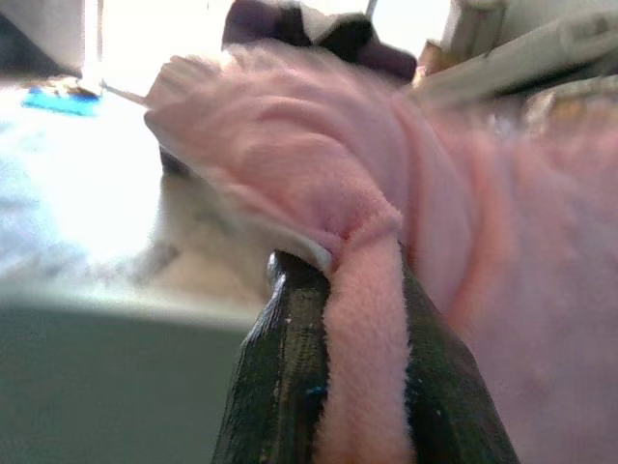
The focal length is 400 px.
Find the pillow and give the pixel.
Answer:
[385,193]

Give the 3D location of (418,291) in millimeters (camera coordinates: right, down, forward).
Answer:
(18, 9, 66)

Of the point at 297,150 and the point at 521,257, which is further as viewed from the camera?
the point at 521,257

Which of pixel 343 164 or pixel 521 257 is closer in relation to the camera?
pixel 343 164

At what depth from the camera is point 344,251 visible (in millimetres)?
68

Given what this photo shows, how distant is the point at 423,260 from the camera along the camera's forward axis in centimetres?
9.3

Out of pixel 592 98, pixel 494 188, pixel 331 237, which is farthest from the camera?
pixel 592 98

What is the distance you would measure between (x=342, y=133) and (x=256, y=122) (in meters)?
0.02

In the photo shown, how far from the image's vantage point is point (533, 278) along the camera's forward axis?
105mm

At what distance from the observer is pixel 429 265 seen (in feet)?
0.31

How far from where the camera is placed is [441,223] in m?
0.10

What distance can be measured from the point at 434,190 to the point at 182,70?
93 millimetres

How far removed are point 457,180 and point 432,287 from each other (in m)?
0.04

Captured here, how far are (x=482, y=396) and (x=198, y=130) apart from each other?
100mm

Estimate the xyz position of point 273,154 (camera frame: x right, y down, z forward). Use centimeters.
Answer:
(-0.8, -1.8, 8.6)

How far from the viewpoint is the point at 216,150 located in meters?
0.10

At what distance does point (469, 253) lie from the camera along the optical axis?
0.340ft

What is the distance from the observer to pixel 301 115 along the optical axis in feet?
0.32
